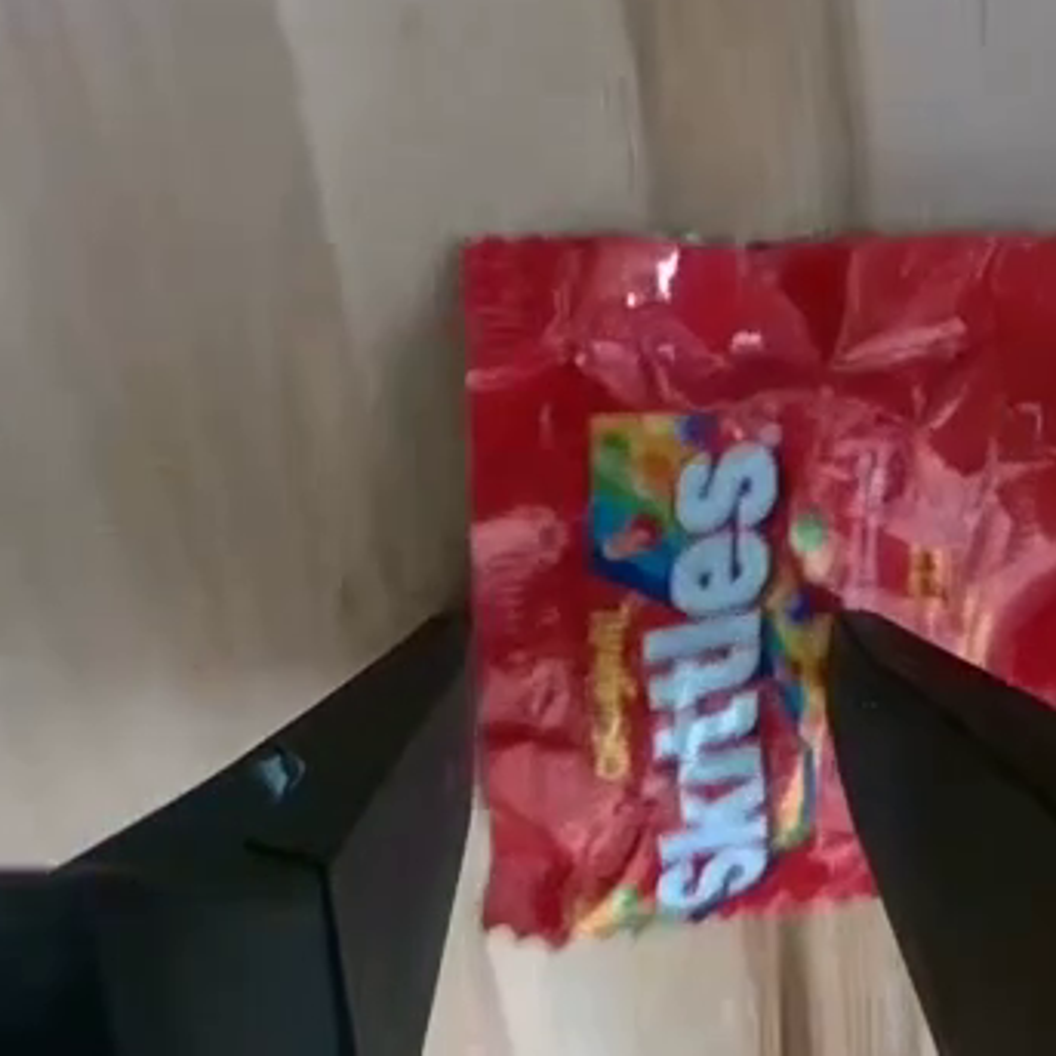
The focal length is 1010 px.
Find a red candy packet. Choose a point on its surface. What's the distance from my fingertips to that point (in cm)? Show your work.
Where the fingertips would meet: pixel (681, 667), depth ≈ 10.9 cm
Red candy packet: pixel (774, 608), depth ≈ 10.6 cm
Ahead = object depth - fingertip depth = 10.6 - 10.9 = -0.3 cm
Right of the fingertips ≈ 1.0 cm
Down from the fingertips ≈ -0.7 cm
Straight-line distance = √(ahead² + right² + down²) = √((-0.3)² + 1.0² + (-0.7)²) = 1.3 cm
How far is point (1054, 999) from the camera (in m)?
0.068
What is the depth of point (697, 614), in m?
0.104
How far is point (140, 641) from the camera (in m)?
0.103
